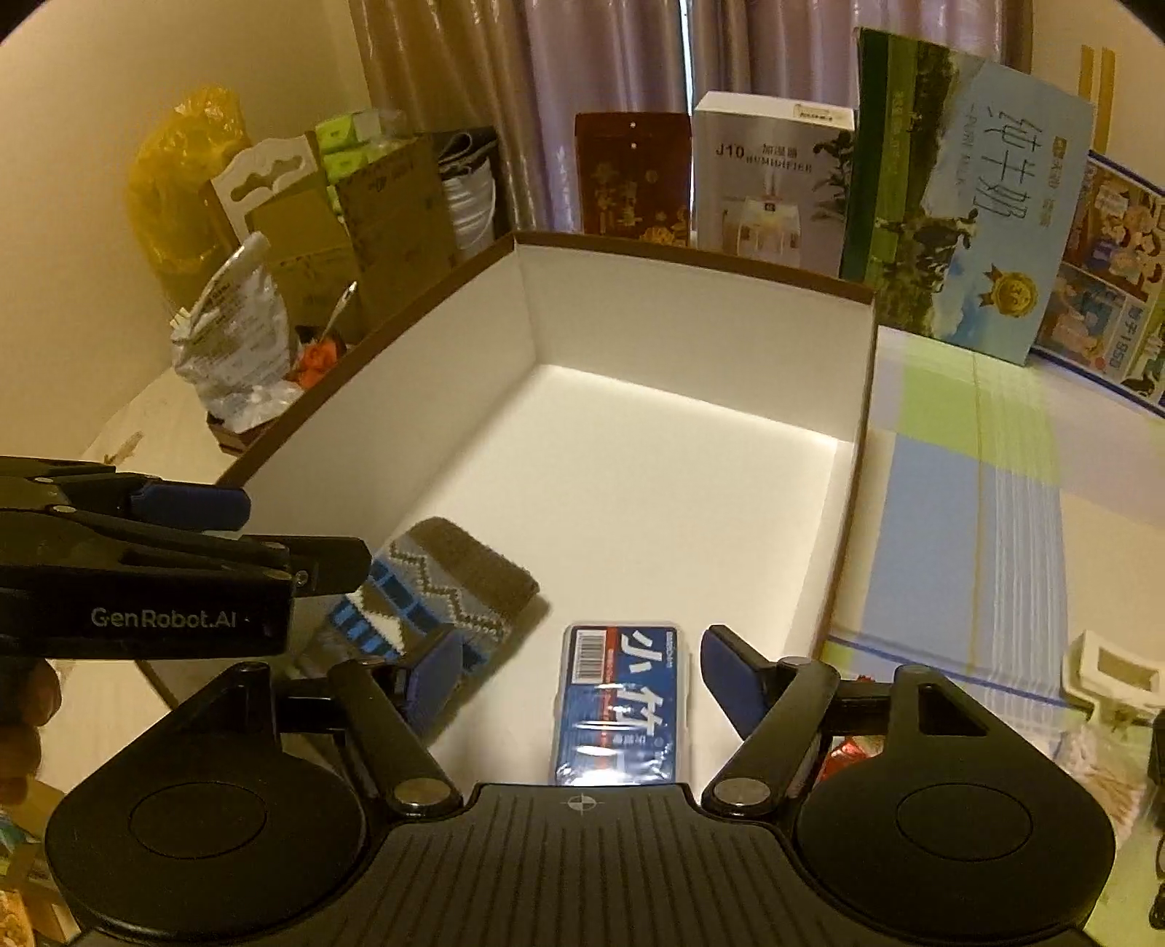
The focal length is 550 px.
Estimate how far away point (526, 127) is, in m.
1.217
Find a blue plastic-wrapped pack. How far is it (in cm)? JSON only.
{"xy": [625, 675], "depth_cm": 22.7}
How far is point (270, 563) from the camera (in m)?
0.122
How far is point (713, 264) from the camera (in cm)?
30.0
